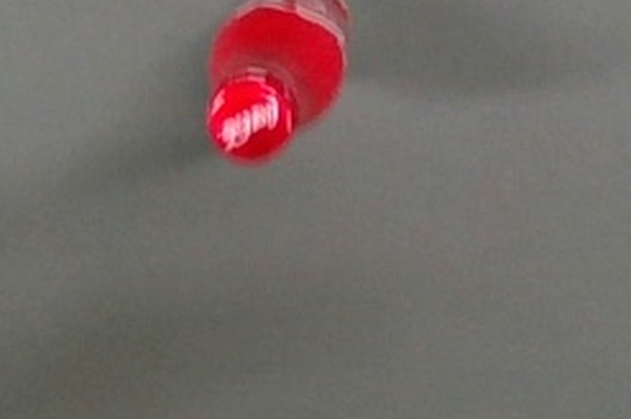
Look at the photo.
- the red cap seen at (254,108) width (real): 27 millimeters
